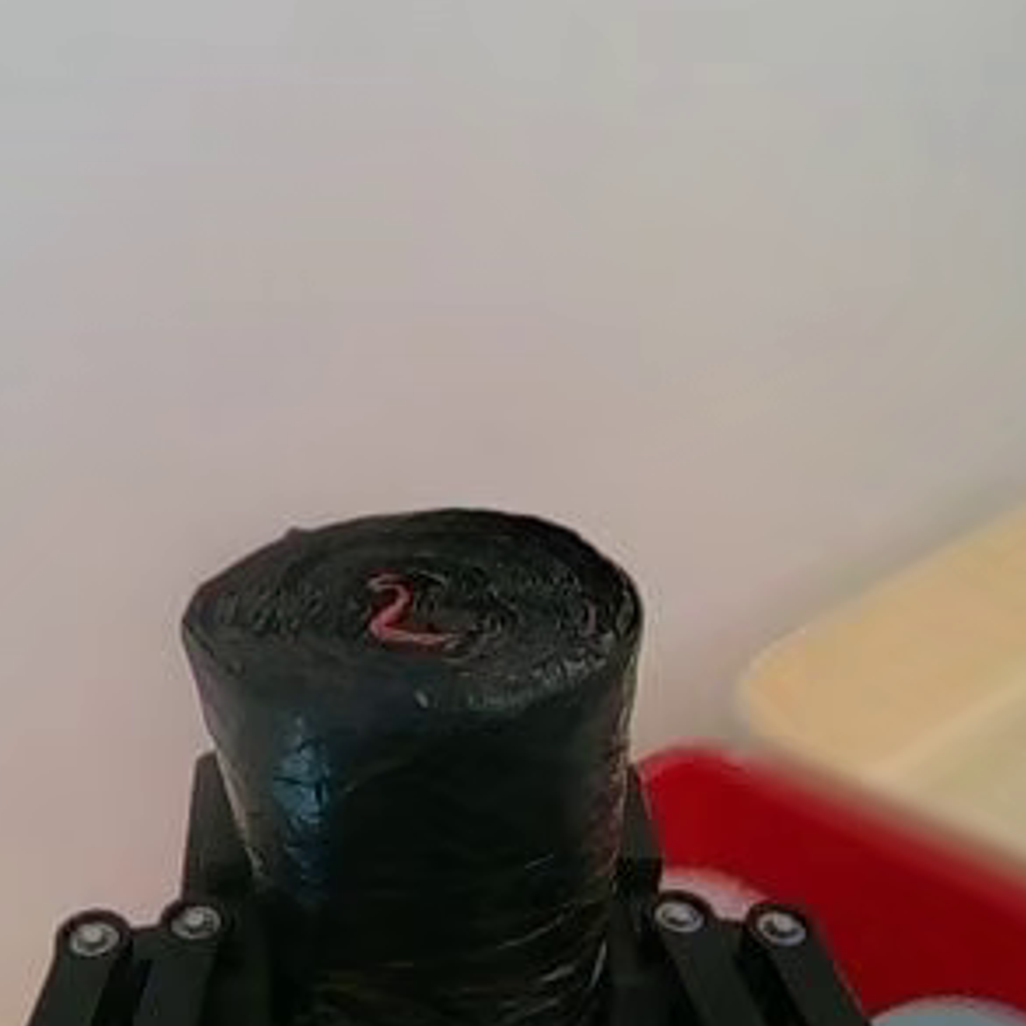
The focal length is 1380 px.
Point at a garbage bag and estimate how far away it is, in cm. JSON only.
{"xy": [414, 719], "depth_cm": 12.9}
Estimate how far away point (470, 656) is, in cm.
13.6
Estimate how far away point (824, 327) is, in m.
0.503
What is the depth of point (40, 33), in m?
0.328
